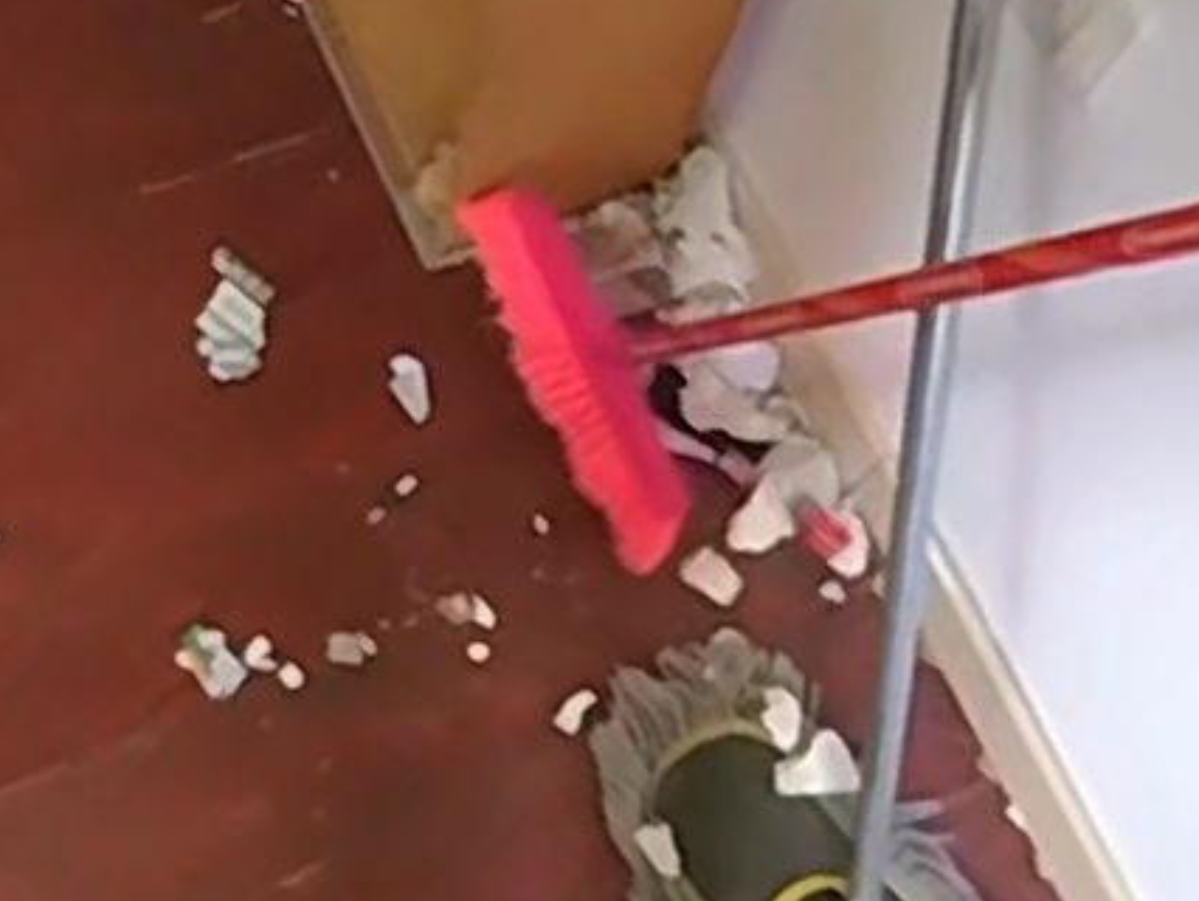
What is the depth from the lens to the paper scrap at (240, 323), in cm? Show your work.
Opposite edges: (248, 263), (218, 384)
Actual size across the view ≈ 10.7 cm
Size in the image = √((248 - 218)² + (384 - 263)²) = 125 px
Focal length ≈ 1690 px
Distance = focal length × actual size / size in the image = 1690 × 10.7 / 125 = 144.7 cm
